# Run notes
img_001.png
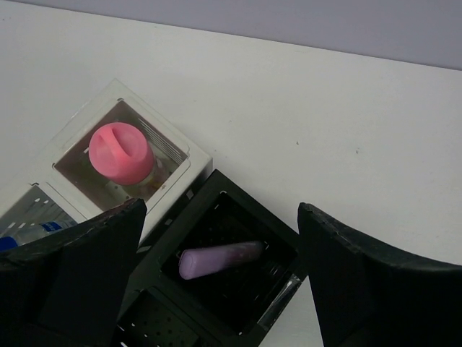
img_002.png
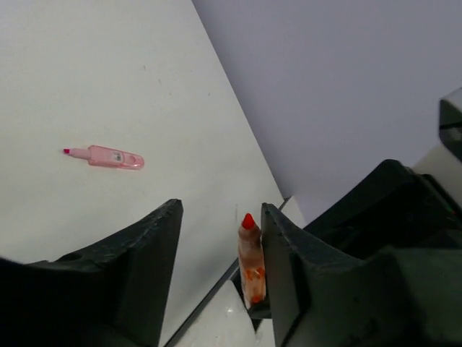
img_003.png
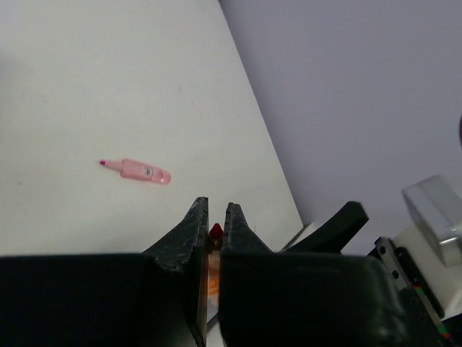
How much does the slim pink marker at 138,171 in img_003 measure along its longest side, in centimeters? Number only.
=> 11.2
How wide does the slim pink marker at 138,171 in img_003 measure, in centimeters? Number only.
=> 2.9
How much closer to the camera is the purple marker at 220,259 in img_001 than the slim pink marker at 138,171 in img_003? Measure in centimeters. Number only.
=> 17.2
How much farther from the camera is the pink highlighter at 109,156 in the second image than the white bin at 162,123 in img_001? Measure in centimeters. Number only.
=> 15.7
